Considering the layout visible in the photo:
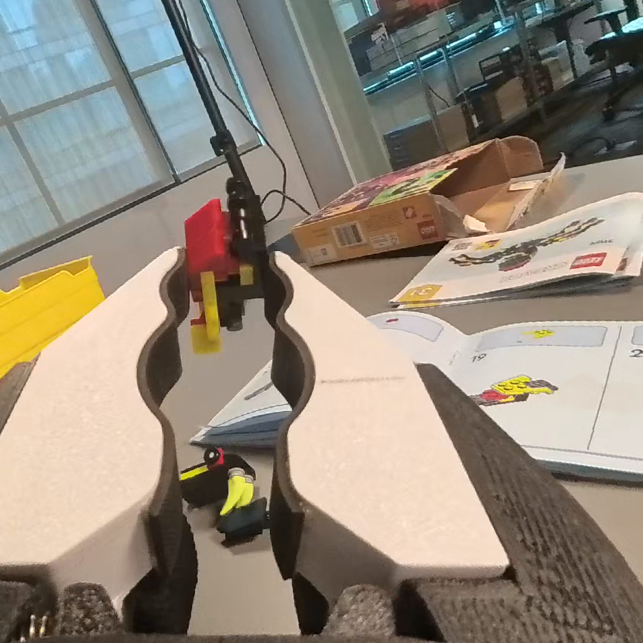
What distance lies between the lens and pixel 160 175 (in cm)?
325.2

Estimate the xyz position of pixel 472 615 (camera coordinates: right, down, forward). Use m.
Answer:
(0.015, 0.032, 0.064)

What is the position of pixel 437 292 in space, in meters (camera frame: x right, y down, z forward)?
(0.072, -0.020, 0.380)

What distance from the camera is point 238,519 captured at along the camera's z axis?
22.6 cm

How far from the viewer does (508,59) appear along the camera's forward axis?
4323 millimetres

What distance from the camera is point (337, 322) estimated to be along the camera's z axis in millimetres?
108

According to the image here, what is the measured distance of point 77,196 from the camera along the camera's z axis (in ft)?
9.588

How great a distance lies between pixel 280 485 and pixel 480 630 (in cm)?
2.7

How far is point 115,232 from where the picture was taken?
301.3 cm

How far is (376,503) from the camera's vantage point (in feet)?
0.243

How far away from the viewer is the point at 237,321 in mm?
141

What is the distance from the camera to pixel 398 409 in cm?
8.9

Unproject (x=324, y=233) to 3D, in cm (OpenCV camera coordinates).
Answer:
(-0.3, -8.6, 52.7)
